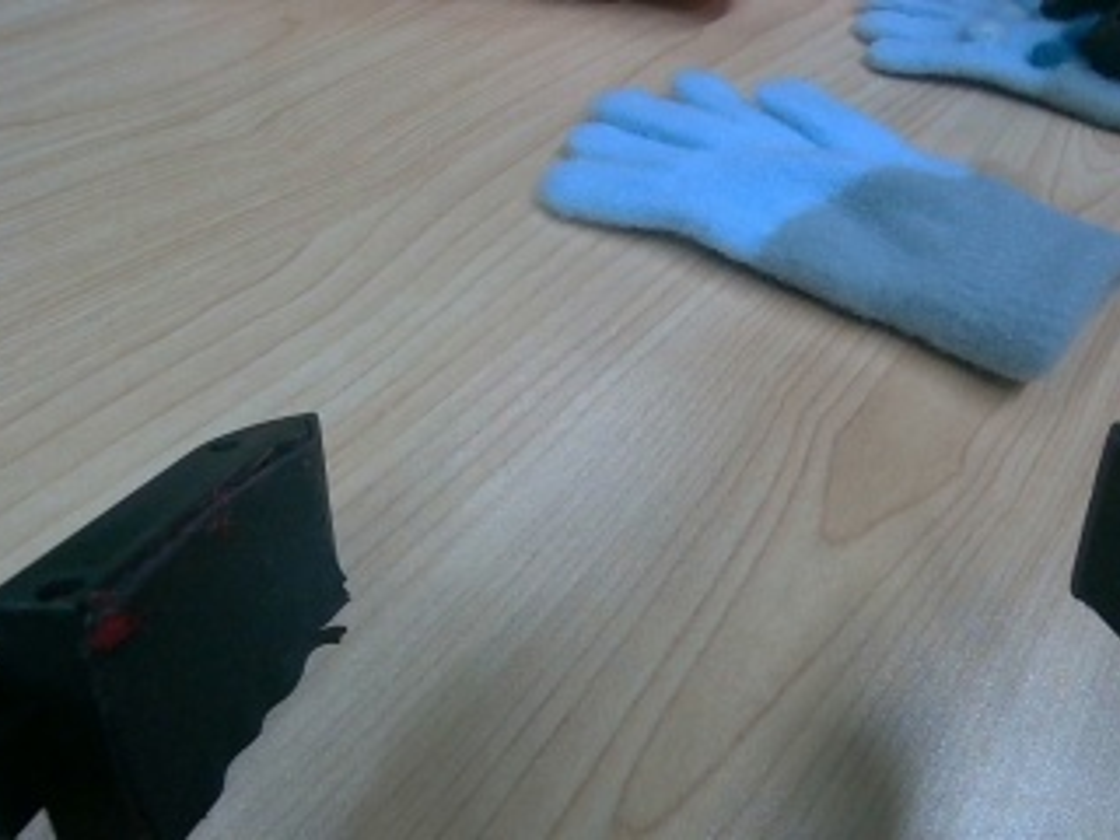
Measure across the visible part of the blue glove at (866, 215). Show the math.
Real size ≈ 12.9 cm
Opposite edges: (594, 117), (1104, 302)
Size in pixels = √((1104 − 594)² + (302 − 117)²) = 543 px
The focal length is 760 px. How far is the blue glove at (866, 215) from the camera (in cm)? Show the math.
Distance from the camera = focal length × real size ÷ size in pixels = 760 × 12.9 ÷ 543 = 18.1 cm
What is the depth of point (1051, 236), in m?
0.165
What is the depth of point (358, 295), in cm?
16.0
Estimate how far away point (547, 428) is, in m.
0.142
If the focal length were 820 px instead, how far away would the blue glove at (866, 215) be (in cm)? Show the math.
Distance from the camera = focal length × real size ÷ size in pixels = 820 × 12.9 ÷ 543 = 19.5 cm
